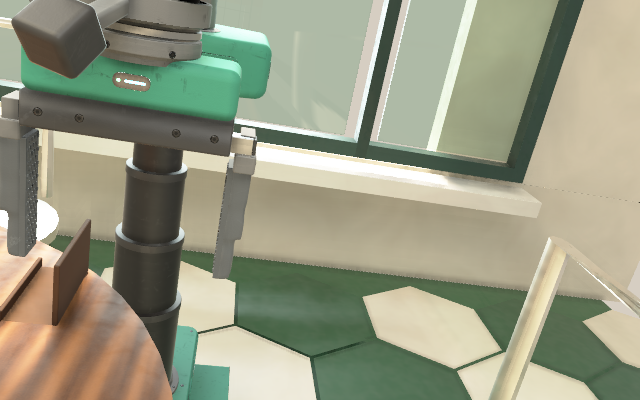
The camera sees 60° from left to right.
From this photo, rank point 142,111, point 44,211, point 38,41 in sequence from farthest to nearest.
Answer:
point 44,211 → point 142,111 → point 38,41

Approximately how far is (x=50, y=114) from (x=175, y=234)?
902 mm

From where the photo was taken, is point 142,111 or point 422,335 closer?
point 142,111

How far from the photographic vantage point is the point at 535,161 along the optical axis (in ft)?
8.41

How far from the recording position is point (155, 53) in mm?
281

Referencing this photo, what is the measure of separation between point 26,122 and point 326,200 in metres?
2.23

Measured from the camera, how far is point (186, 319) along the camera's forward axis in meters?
2.00

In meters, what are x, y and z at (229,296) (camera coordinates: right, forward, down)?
(-0.360, 2.206, 0.384)

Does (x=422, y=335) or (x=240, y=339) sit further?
(x=422, y=335)

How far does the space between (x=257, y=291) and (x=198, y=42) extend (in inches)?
80.36

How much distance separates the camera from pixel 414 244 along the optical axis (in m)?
2.65

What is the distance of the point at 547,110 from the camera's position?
247.8 cm

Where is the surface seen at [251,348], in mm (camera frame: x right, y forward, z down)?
(-237, 1918, 514)

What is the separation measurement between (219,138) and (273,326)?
6.028 feet

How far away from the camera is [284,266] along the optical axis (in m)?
2.56

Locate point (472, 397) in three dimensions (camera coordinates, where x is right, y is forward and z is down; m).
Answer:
(0.523, 1.902, 0.677)

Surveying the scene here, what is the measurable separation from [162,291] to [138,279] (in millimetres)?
60

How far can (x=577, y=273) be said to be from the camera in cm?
281.6

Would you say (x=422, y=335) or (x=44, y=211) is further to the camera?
(x=422, y=335)

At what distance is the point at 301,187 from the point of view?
2.47 meters

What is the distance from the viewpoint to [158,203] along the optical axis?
110.8cm

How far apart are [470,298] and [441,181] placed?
2.127ft

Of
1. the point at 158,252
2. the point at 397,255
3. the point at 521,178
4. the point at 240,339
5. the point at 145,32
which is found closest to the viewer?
the point at 145,32
